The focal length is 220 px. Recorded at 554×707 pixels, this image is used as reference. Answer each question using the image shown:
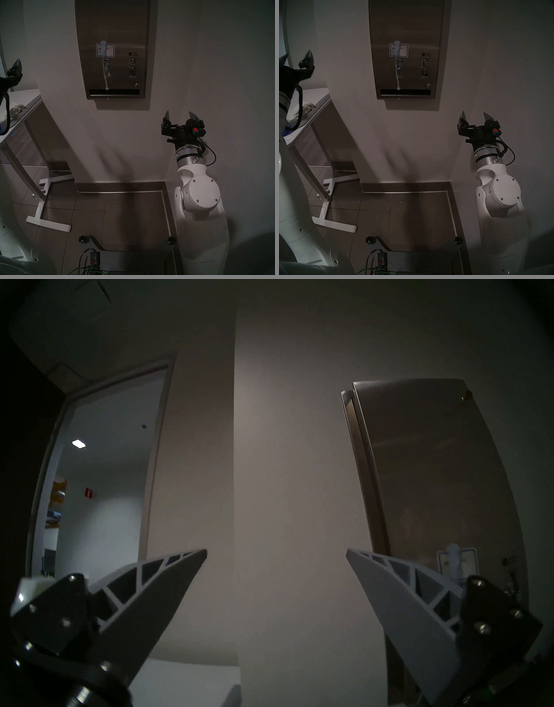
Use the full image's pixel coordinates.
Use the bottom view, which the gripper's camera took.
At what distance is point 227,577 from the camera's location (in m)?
0.681

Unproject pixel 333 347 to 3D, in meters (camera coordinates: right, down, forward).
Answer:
(0.170, -0.431, 0.598)

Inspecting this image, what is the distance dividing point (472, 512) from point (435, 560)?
0.126 metres

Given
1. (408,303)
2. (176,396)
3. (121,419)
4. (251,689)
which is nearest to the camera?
(251,689)

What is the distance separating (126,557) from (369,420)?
2.964 metres

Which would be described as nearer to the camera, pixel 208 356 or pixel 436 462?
pixel 436 462

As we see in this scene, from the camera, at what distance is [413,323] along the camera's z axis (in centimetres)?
61.0

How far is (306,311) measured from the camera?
2.213 feet

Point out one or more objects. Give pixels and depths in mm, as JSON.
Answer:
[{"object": "open doorway", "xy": [99, 487], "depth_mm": 2749}]

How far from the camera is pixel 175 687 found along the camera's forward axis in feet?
1.337

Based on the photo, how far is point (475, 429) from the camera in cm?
41.0

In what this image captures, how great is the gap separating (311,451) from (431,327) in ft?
2.186

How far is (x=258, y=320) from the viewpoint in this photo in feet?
2.264

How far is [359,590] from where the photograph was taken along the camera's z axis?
398 millimetres

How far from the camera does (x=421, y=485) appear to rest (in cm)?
39.0

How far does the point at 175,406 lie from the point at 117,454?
223.9 centimetres

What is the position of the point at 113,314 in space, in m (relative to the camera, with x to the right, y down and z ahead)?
(-0.988, -1.095, 0.992)

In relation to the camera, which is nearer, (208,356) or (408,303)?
(408,303)
